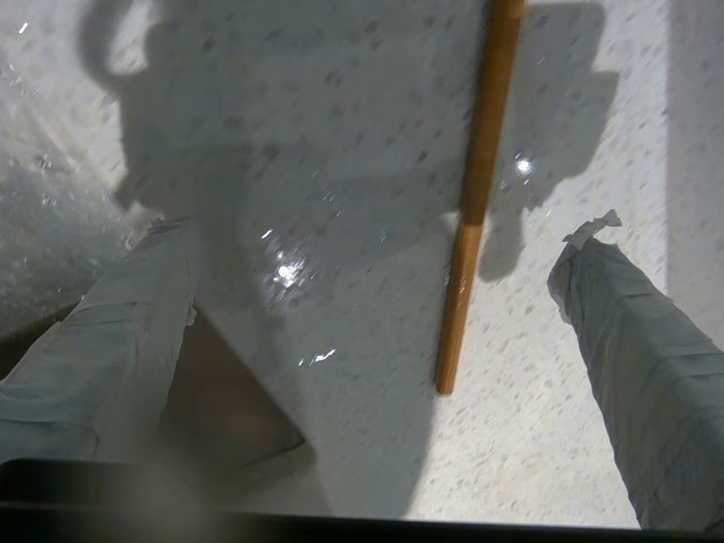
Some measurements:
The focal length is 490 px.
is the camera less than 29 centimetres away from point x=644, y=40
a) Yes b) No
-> a) Yes
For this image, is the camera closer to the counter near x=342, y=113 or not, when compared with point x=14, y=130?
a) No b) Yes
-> b) Yes
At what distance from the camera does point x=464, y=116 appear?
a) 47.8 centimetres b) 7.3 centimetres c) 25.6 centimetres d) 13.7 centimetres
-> d) 13.7 centimetres
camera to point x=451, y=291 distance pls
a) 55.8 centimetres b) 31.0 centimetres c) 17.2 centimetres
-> c) 17.2 centimetres
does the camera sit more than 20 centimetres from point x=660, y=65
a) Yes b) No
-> b) No
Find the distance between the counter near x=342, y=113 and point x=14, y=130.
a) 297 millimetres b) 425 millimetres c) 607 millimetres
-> a) 297 millimetres
